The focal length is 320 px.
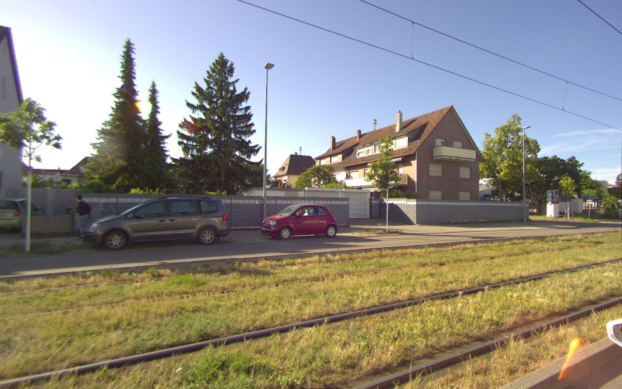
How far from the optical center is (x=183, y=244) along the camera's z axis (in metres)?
11.1

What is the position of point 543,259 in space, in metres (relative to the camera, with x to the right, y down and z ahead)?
(6.07, 1.58, 8.40)

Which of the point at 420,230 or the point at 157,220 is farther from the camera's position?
the point at 420,230

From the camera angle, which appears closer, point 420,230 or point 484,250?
point 484,250

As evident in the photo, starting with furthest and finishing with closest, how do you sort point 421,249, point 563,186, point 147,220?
point 563,186 > point 147,220 > point 421,249

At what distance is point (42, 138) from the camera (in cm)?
968

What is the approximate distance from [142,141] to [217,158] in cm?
874

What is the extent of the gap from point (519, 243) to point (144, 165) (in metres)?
24.5

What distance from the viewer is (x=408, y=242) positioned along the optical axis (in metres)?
11.0

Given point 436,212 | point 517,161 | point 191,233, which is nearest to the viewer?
point 191,233

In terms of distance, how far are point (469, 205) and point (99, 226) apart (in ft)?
85.1

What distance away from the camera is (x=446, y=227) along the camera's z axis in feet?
62.4

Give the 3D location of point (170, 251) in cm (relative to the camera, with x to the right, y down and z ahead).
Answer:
(-415, 152, 926)

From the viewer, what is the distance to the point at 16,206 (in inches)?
547

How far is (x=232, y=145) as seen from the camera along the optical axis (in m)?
39.7

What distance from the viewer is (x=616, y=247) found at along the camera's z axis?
1087cm

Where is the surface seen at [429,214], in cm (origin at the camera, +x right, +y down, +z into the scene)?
(885, 130, 2440)

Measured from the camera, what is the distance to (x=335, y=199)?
19.9 metres

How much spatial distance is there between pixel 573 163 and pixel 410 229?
157 ft

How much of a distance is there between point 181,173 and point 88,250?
83.3 feet

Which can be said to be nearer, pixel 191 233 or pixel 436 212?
pixel 191 233

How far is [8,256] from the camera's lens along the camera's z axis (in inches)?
332

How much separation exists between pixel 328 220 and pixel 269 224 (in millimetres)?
2842
